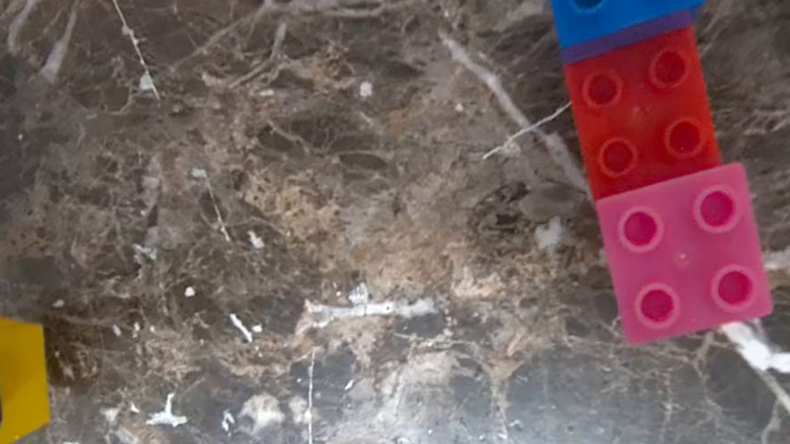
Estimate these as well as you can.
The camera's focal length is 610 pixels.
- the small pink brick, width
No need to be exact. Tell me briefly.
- About 3 centimetres, judging by the image.
